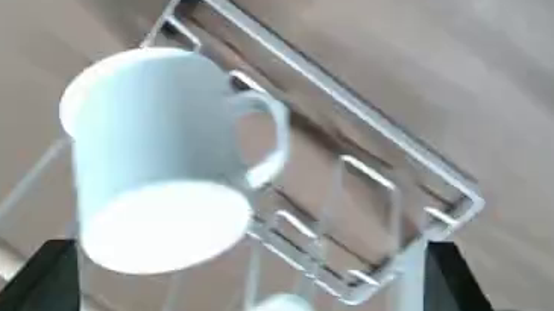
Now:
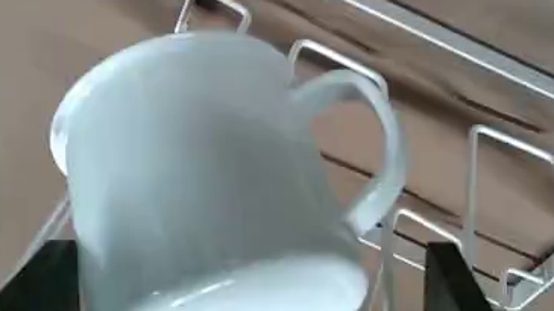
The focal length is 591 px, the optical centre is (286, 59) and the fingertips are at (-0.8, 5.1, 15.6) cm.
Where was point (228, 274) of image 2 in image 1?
[172, 182]
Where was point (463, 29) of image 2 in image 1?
[348, 84]
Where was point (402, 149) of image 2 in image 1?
[289, 155]
